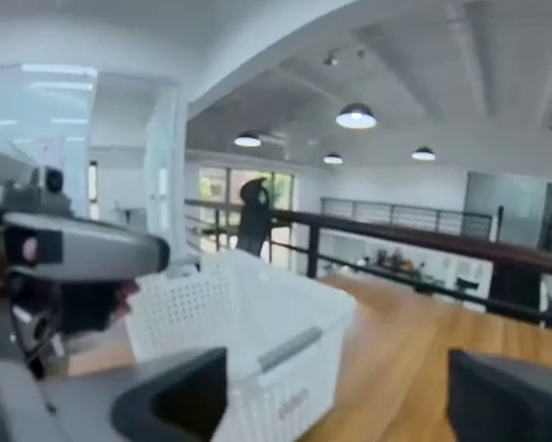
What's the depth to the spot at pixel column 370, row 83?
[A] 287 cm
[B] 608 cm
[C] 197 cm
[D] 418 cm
D
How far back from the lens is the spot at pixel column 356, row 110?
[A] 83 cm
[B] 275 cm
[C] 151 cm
B
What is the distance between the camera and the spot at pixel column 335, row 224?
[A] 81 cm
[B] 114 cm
B
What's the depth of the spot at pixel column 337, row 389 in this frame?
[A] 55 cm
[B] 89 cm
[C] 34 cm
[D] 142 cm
C
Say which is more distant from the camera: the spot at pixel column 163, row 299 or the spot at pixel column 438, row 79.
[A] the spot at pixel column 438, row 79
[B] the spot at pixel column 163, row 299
A
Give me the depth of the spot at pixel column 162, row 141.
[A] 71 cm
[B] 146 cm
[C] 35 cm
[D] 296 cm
D
